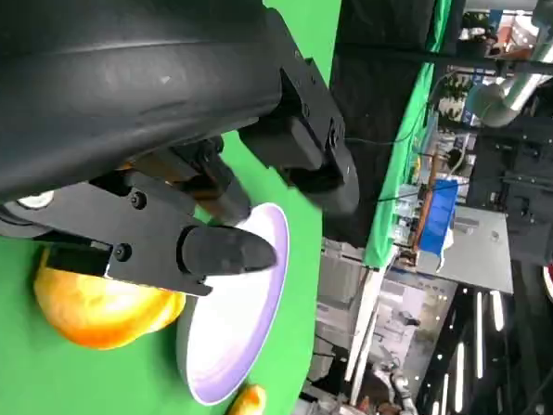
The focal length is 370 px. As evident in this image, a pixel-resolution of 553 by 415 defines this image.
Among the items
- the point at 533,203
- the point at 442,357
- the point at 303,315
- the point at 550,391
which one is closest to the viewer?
the point at 303,315

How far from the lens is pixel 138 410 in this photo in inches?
10.61

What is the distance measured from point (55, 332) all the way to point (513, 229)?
8.240 feet

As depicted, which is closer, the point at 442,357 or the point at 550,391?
the point at 550,391

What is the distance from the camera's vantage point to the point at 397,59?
32.66 inches

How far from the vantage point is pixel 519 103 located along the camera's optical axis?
1.37 metres

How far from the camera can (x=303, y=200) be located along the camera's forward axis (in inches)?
21.44

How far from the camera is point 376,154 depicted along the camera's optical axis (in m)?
1.00

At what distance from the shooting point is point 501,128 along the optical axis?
227.7 cm

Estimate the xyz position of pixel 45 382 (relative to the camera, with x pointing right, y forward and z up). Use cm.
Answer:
(-11.8, 18.9, -9.0)

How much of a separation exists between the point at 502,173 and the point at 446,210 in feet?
4.79

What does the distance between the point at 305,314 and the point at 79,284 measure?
60.2cm

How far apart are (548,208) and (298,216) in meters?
2.23

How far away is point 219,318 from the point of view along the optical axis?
359mm

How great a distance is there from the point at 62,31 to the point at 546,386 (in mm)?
5309

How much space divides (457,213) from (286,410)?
1329 mm

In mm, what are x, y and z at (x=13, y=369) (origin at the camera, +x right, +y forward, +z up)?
(-122, 172, -76)

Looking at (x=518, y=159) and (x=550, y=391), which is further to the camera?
(x=550, y=391)

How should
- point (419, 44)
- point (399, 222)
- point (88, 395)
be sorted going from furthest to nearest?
point (399, 222), point (419, 44), point (88, 395)

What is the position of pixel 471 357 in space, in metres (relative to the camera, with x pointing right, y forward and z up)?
(3.068, 5.590, -2.374)

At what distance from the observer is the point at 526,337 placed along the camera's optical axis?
4.61 m

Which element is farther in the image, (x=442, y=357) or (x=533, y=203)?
(x=442, y=357)

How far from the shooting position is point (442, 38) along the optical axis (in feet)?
2.89
